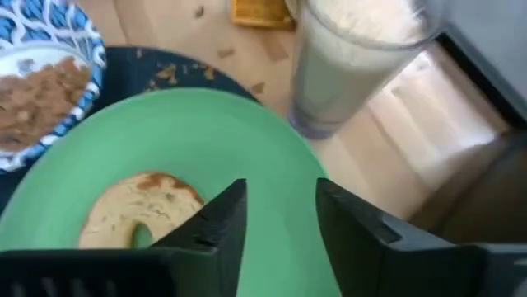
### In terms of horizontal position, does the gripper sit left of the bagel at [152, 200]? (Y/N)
N

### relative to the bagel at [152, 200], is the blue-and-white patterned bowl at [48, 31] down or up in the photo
up

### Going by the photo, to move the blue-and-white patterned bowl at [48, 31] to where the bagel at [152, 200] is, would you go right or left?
right

